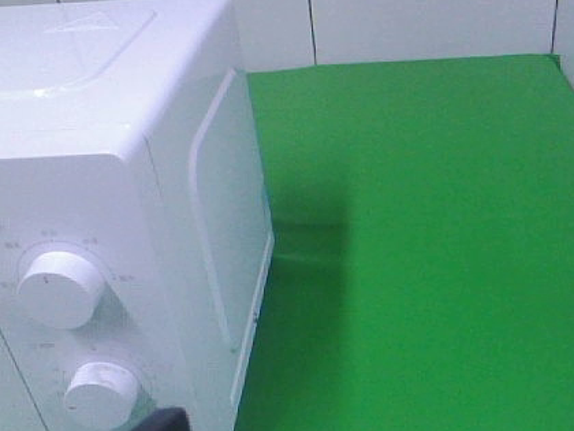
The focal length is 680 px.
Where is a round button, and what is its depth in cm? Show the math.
Location: (101, 396)
Edge pixels: (71, 383), (133, 408)
Size in pixels = √((133 - 71)² + (408 - 383)²) = 67 px
Actual size ≈ 3.4 cm
Depth = focal length × actual size / size in pixels = 680 × 3.4 / 67 = 34.5 cm
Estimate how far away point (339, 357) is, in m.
0.534
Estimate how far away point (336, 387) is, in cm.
51.0
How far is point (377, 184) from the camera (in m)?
0.748
